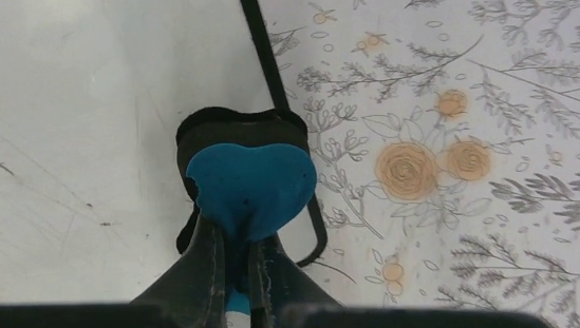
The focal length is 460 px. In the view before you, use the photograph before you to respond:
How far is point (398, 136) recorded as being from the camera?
0.310 m

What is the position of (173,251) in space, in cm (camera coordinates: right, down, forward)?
(-5.3, 4.0, 20.4)

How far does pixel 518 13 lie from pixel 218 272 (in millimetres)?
319

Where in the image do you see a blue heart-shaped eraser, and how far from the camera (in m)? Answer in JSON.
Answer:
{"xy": [253, 187], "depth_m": 0.116}

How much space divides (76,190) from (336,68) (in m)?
0.202

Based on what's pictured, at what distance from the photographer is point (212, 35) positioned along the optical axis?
147 millimetres

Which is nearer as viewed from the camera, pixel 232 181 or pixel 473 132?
pixel 232 181

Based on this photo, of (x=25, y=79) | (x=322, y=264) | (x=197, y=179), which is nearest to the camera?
(x=197, y=179)

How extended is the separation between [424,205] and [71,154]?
0.723 ft

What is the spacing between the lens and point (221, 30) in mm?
146

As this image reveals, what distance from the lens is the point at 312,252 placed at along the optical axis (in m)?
0.246

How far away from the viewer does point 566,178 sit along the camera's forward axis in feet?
1.018

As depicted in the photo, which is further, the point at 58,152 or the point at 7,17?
the point at 58,152

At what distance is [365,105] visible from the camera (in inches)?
12.32

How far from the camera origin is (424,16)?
1.076ft

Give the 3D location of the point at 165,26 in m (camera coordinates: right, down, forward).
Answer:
(-0.039, -0.043, 0.141)

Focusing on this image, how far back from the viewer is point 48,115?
5.72 inches

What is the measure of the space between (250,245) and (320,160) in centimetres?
19.5
